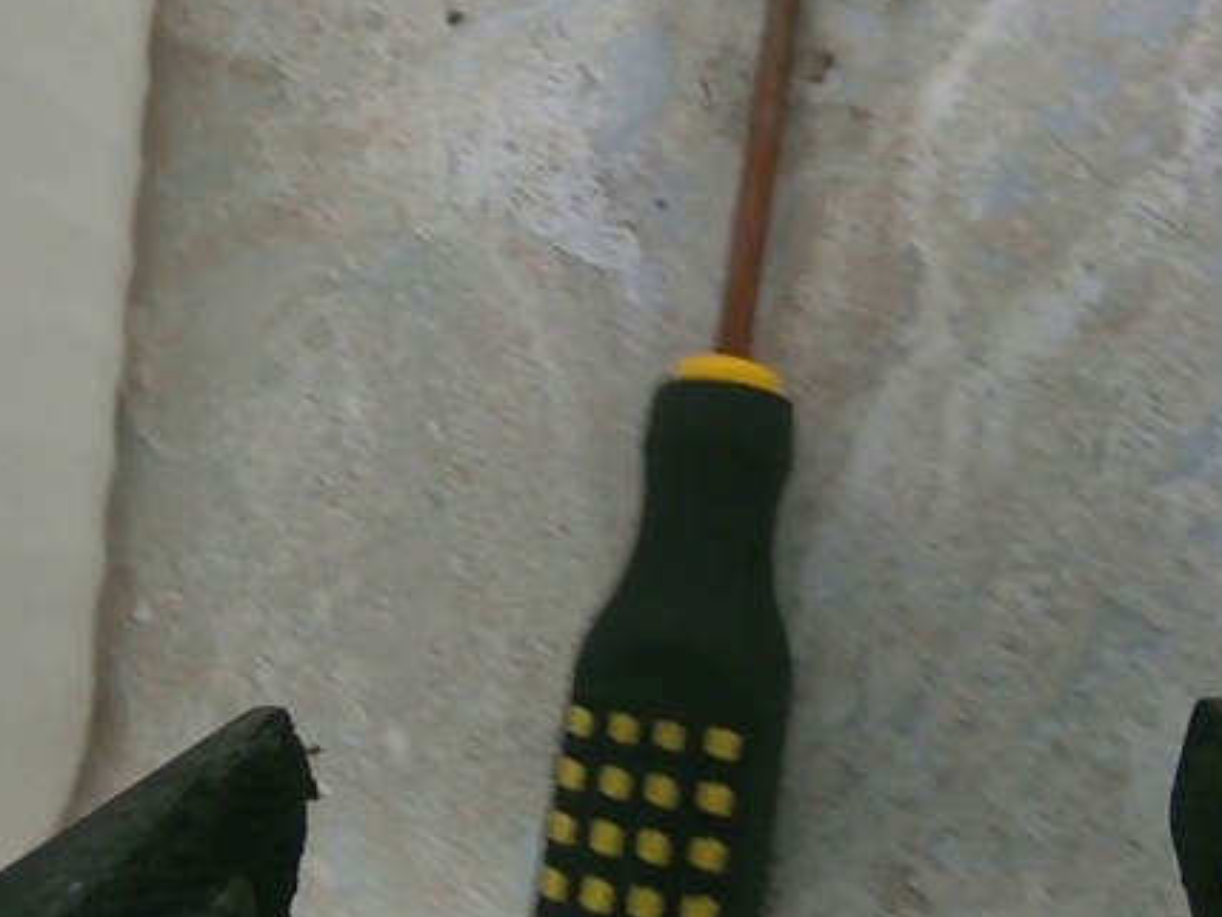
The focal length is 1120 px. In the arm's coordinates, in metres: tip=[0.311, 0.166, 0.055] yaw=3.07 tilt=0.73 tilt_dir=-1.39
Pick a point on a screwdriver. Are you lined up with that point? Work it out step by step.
Screwdriver: pixel (683, 661)
Spot straight below the gripper: (802, 737)
Offset right in the picture ≈ -0.012 m
Offset up in the picture ≈ 0.008 m
Picture right, in the arm's axes = (cos(yaw), sin(yaw)) = (cos(3.07), sin(3.07)) = (-0.997, 0.072)
Picture up, in the arm's axes = (-sin(yaw), cos(yaw)) = (-0.072, -0.997)
Move = offset right × picture right + offset up × picture up = -0.012 × (-0.997, 0.072) + 0.008 × (-0.072, -0.997) = (0.011, -0.009) m
New position = tip + move = (0.311, 0.166) + (0.011, -0.009) = (0.322, 0.157) m
Distance to move = √(0.011² + (-0.009)²) = 0.014 m
Lined up (within 0.02 m)? 0.014 < 0.02, so yes
